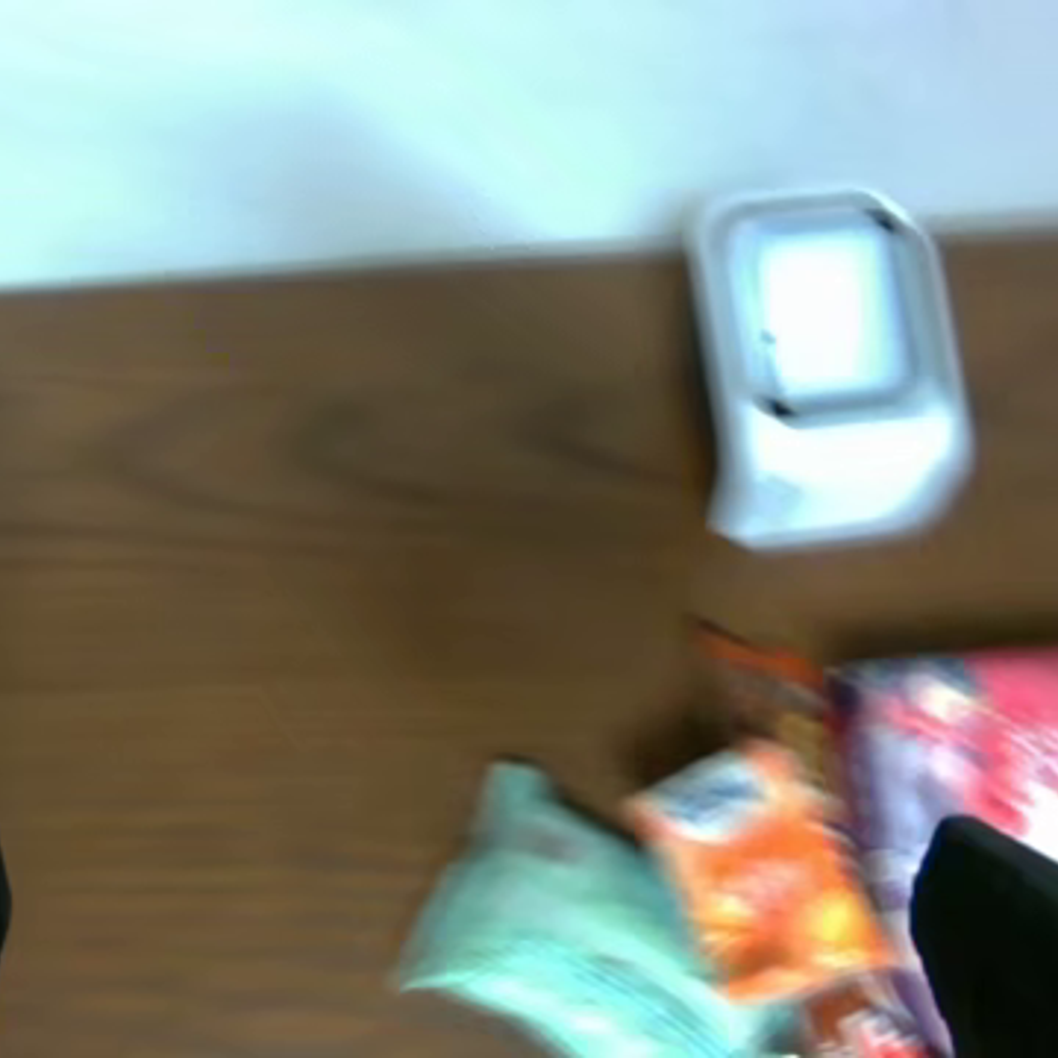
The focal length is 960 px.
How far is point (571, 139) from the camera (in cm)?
40.9
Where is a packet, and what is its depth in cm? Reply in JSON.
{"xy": [730, 821], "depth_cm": 30.9}
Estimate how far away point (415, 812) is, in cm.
36.5
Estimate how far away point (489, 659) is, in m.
0.390
